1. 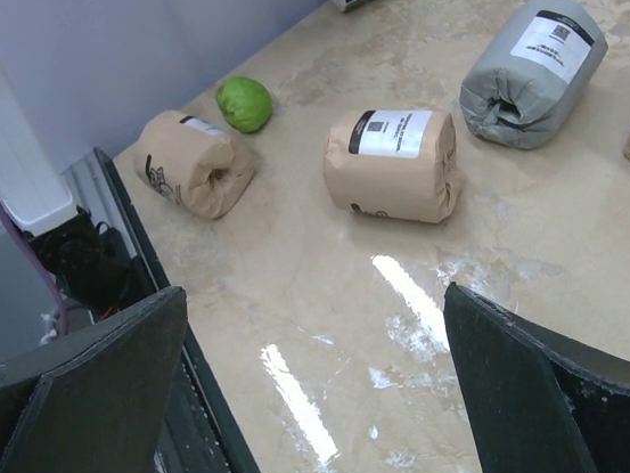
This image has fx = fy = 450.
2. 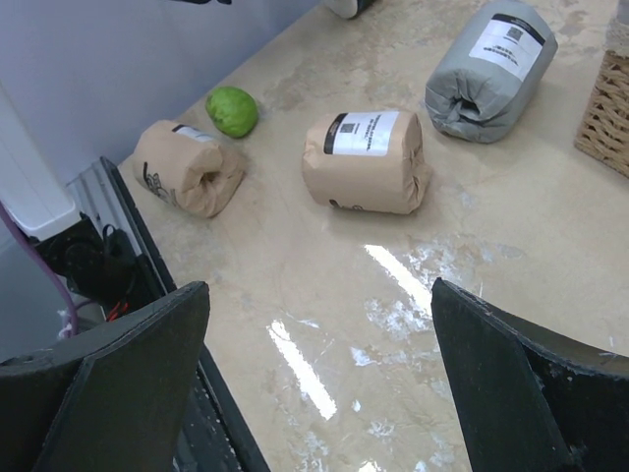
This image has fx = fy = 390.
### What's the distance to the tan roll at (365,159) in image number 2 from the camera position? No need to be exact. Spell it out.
thirty-nine centimetres

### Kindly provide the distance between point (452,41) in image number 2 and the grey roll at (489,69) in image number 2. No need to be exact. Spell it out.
twenty-one centimetres

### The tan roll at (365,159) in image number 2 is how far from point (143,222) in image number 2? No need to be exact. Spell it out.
thirty-nine centimetres

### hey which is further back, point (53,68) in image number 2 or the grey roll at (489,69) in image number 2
point (53,68) in image number 2

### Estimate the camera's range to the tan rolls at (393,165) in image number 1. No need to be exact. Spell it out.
forty-one centimetres

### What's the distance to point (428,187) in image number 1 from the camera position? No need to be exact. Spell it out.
forty-one centimetres

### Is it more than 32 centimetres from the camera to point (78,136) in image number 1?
yes

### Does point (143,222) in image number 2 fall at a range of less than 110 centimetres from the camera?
yes

